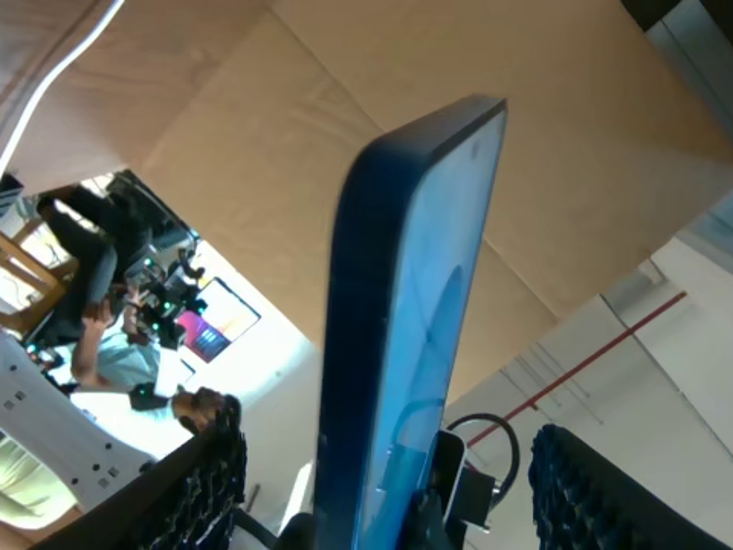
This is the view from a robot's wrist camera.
Question: Depth of the spot at (x=202, y=330) from the viewer? Reply in plain English.
Answer: Depth: 311 cm.

Question: Tell me how far into the scene the spot at (x=290, y=228) sits, measured from the camera. Reply in plain English.
Answer: The spot at (x=290, y=228) sits about 98 cm away.

Question: Relative to the camera, is the spot at (x=351, y=130) farther off than the spot at (x=64, y=317)? Reply YES or NO.
Answer: NO

Question: Give me the depth of the spot at (x=671, y=265). Reply in plain English.
Answer: Close to 326 cm.

Question: Need depth of the spot at (x=519, y=368) from the camera. Reply in plain English.
Answer: About 354 cm.

Question: Find the depth of the spot at (x=607, y=280). Reply in plain English.
Answer: Estimated at 89 cm.

